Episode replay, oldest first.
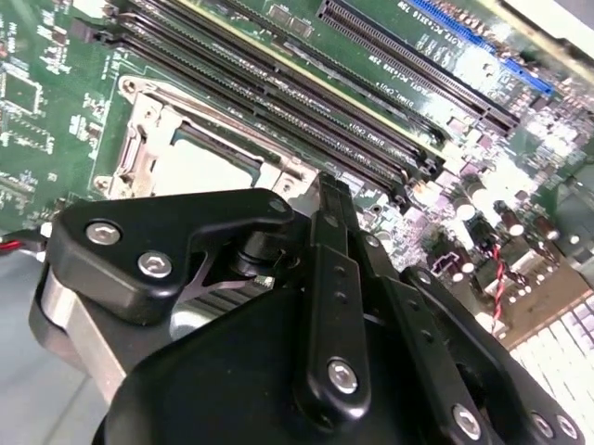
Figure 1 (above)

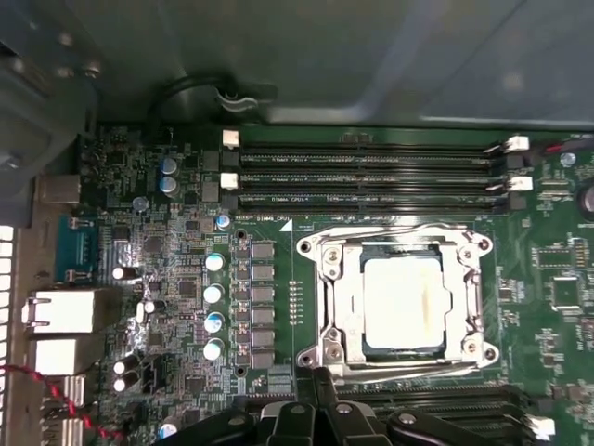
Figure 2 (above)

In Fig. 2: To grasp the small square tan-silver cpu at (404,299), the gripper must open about 4.4 centimeters.
